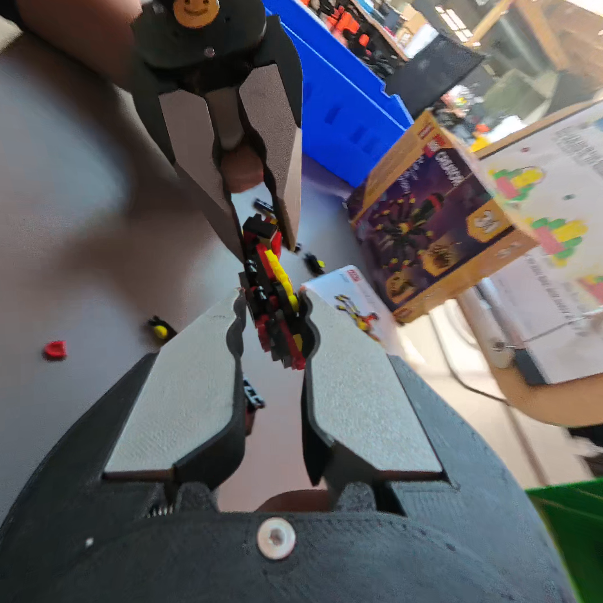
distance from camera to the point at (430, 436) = 3 inches
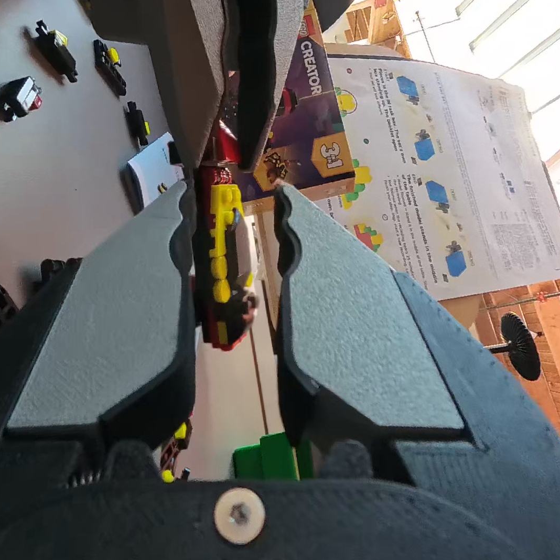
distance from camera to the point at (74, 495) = 2 inches
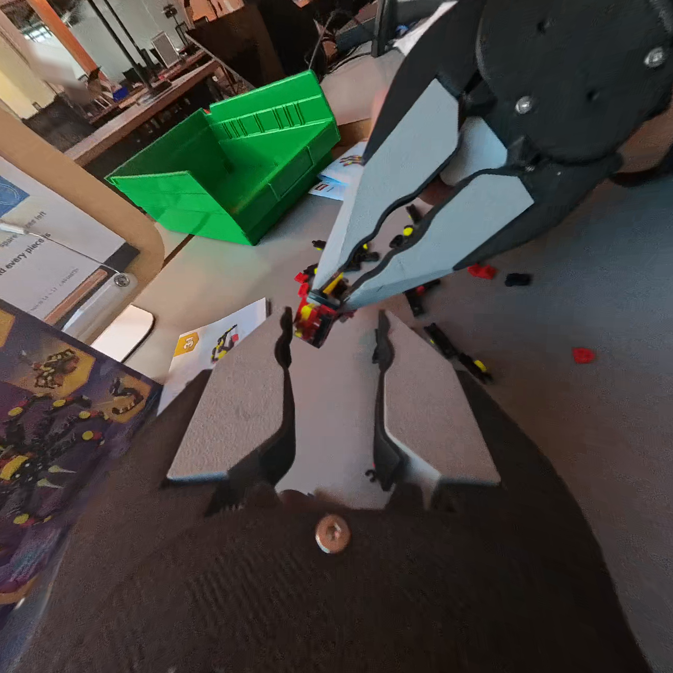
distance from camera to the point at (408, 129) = 5 inches
